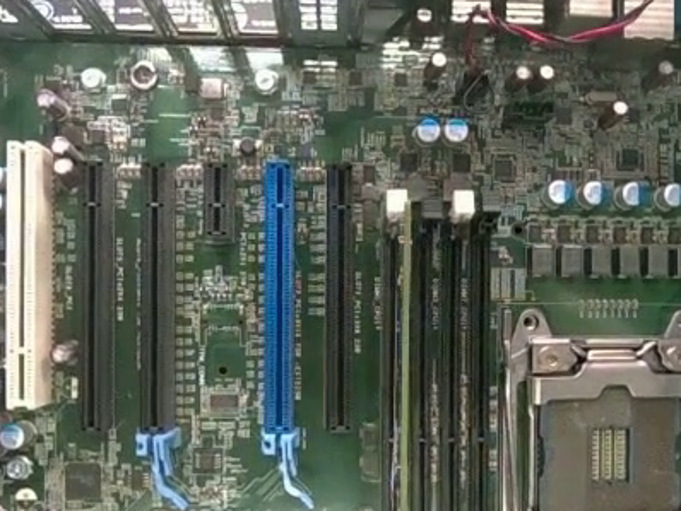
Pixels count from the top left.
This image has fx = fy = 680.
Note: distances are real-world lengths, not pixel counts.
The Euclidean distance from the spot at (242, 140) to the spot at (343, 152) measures 0.04m.
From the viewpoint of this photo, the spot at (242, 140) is 0.24m away.
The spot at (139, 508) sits 0.23m from the camera.
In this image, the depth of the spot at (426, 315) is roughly 0.23m.
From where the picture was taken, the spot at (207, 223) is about 0.23m away.
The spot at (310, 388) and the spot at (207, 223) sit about 0.07m from each other.
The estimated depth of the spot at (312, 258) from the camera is 0.24m.
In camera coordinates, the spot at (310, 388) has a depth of 0.23m.
